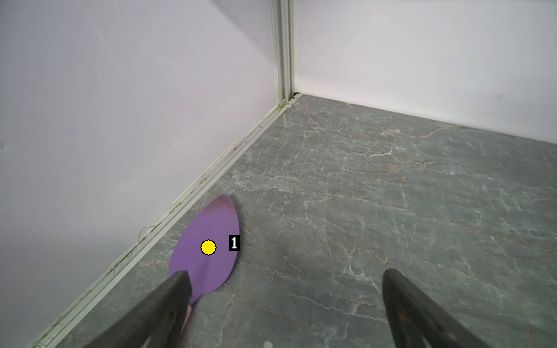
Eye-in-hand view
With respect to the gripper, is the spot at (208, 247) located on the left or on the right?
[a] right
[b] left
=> [b]
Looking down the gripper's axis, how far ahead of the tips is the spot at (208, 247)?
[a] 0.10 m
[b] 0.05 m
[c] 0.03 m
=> [a]
